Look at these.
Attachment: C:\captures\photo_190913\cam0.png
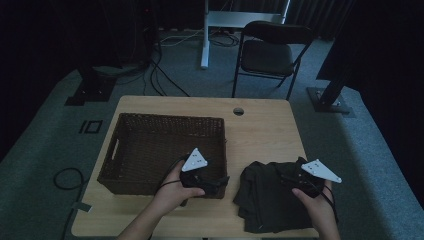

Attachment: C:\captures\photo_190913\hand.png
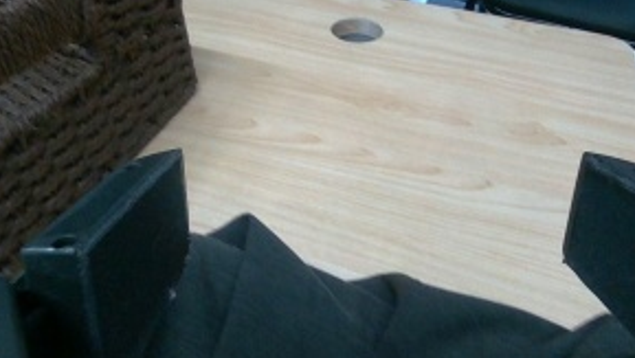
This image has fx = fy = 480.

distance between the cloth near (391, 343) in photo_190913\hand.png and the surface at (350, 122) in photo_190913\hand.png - 196mm
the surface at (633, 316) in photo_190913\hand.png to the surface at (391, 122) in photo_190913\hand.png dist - 279mm
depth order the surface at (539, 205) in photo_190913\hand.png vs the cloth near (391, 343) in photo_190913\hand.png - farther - the surface at (539, 205) in photo_190913\hand.png
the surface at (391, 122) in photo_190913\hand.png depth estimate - 349mm
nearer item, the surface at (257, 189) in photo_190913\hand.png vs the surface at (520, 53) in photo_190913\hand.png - the surface at (257, 189) in photo_190913\hand.png
